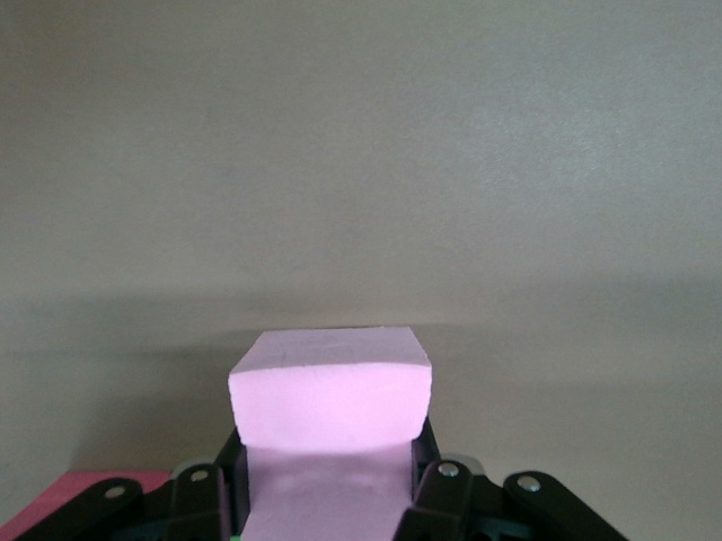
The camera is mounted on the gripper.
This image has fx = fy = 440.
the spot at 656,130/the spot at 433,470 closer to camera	The spot at 433,470.
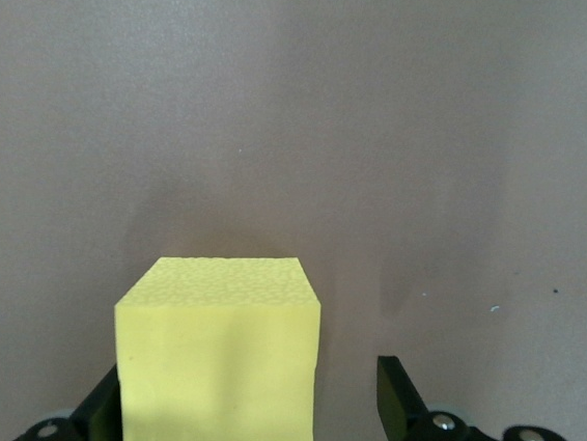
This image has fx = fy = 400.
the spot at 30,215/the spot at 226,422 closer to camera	The spot at 226,422.
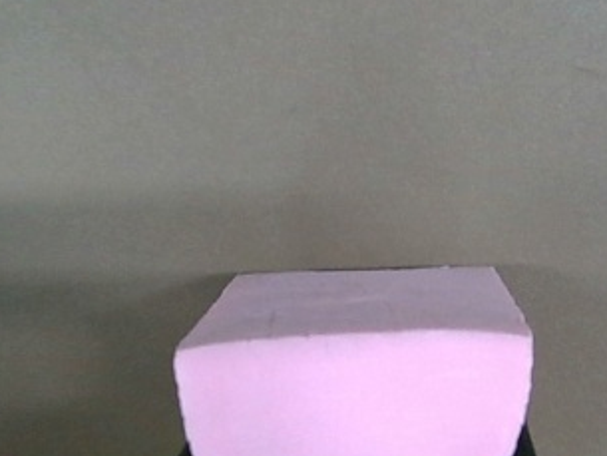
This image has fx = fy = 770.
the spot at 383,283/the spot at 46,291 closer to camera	The spot at 383,283.
